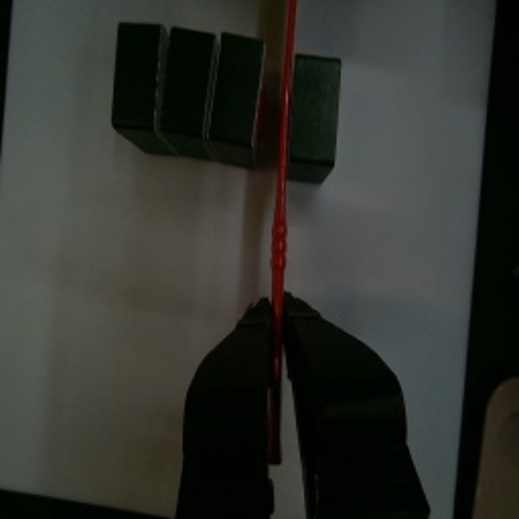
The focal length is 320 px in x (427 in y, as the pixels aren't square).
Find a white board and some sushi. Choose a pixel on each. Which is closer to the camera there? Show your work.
White board: at (122, 305), depth ~ 16.0 cm
Sushi: at (193, 86), depth ~ 12.3 cm
Compare the depths: 12.3 < 16.0
Closer: sushi
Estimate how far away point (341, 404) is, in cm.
7.1
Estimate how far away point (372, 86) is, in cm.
15.7
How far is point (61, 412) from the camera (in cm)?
16.1
